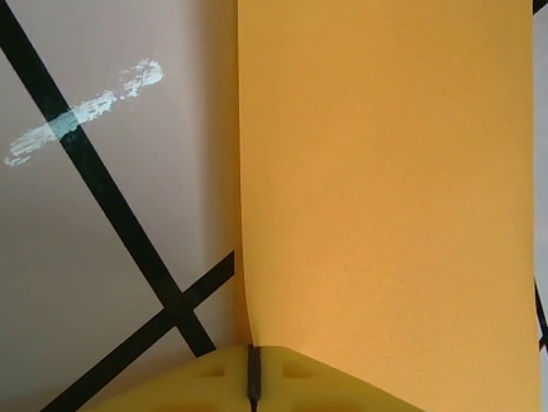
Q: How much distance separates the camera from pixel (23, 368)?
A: 0.071 meters.
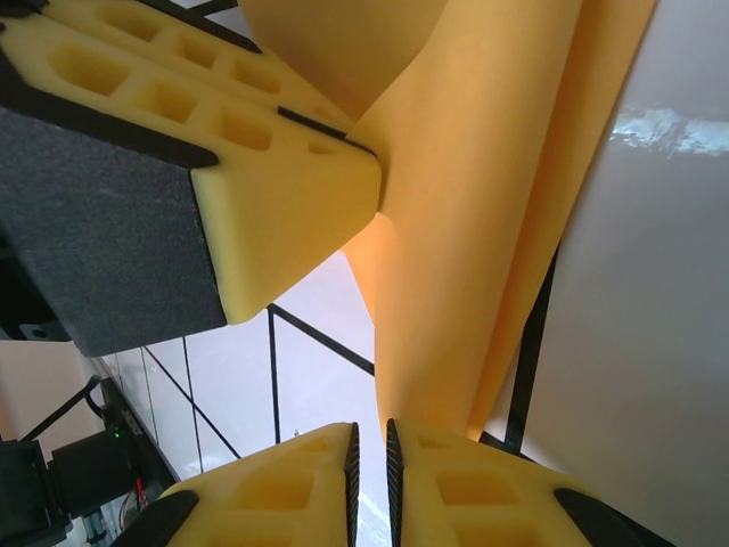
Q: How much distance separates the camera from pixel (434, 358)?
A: 0.093 meters.
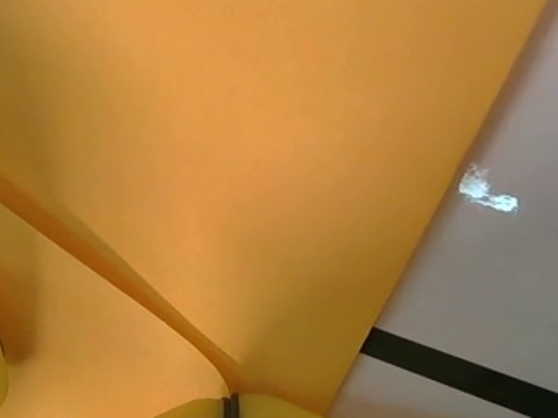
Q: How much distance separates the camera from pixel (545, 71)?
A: 0.079 meters.
